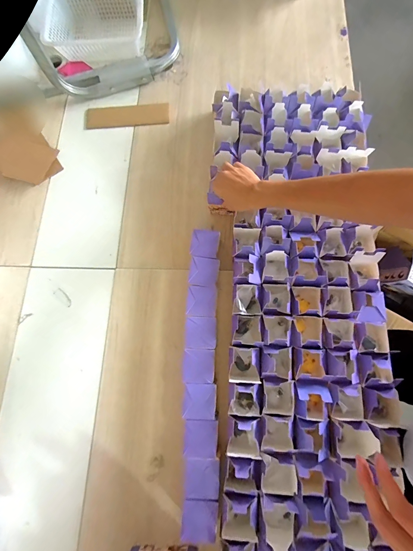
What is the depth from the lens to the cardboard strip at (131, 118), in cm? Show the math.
Edges: (84, 119), (169, 113)
Real span parallel to the image plane: about 23.0 cm
Span in pixels = sqrt((169 - 84)^2 + (119 - 113)^2) = 85 px
Focal length: about 280 px
Depth = focal length * real span / span in pixels = 280 * 23.0 / 85 = 75.8 cm
